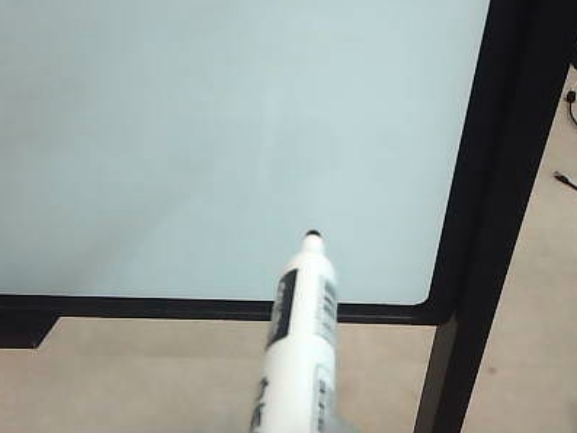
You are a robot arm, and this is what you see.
<question>What is the distance between the camera and the spot at pixel x=436, y=26? Roughly is fine.</question>
<answer>Estimated at 28 centimetres.</answer>
<question>ok so the spot at pixel x=377, y=427 and the spot at pixel x=185, y=243, which one is further away from the camera in this shot</question>
<answer>The farther one is the spot at pixel x=377, y=427.</answer>
<question>Which is the more faraway one, the spot at pixel x=560, y=391 or the spot at pixel x=189, y=301?</question>
<answer>The spot at pixel x=560, y=391 sits farther back.</answer>
<question>Distance of the spot at pixel x=74, y=284 from the lens? Roughly is fine.</question>
<answer>38 centimetres or so.</answer>
